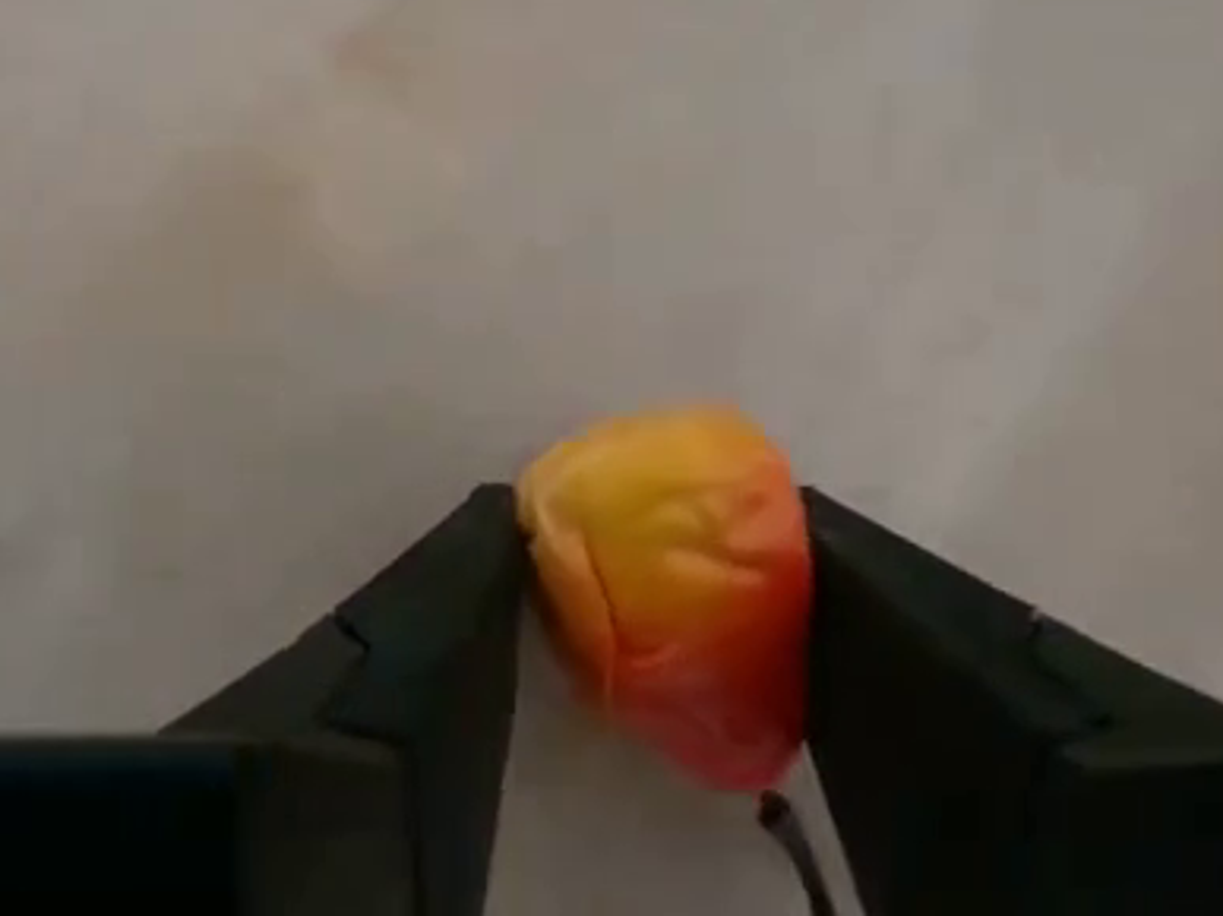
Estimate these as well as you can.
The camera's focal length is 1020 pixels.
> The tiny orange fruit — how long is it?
37mm.
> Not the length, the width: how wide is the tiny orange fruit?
24mm.
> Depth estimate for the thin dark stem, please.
106mm.
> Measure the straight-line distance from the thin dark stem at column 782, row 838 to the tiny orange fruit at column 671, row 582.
39mm.
